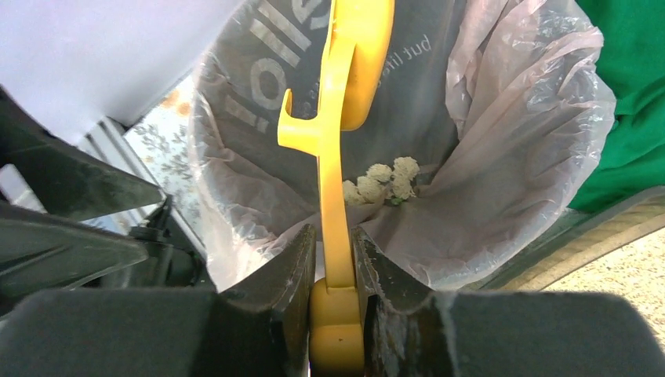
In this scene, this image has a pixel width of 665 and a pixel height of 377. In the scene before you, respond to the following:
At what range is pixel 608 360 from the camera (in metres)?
0.030

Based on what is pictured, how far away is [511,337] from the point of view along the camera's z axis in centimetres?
3.1

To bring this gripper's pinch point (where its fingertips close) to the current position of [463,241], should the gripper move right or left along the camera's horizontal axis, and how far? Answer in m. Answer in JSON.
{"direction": "right", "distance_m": 0.077}

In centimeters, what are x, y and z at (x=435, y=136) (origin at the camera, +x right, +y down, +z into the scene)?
(10.2, -5.7, 34.5)

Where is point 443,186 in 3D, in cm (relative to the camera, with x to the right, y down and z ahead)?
(10.4, -0.6, 32.7)

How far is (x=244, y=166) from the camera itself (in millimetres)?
237

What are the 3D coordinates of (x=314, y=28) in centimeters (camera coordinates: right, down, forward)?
(-1.8, -13.4, 27.7)

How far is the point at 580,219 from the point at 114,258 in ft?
1.552

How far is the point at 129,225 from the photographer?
1.603 feet

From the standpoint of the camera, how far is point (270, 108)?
0.275 m

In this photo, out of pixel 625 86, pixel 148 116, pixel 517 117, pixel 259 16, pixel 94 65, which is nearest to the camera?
pixel 517 117

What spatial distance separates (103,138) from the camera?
567 millimetres

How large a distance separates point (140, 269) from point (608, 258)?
52.2cm

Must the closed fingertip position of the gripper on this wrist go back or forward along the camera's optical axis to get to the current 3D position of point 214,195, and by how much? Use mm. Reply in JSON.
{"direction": "forward", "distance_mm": 50}

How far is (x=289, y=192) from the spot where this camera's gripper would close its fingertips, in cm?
13.0

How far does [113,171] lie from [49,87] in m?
0.381

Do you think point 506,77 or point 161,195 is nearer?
point 506,77

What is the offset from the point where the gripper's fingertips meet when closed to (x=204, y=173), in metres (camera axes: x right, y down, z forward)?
(-0.079, -0.030, 0.055)

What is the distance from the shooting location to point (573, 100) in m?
0.183

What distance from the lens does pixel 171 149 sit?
0.537 m

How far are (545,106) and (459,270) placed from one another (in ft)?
0.366

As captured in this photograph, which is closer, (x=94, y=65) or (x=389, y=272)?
(x=389, y=272)

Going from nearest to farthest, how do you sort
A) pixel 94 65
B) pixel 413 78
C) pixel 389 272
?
pixel 389 272 → pixel 413 78 → pixel 94 65

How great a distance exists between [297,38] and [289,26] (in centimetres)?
1.2

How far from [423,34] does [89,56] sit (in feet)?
1.605

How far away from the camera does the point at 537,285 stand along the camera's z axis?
329 millimetres

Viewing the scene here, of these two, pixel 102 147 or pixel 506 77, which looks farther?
pixel 102 147
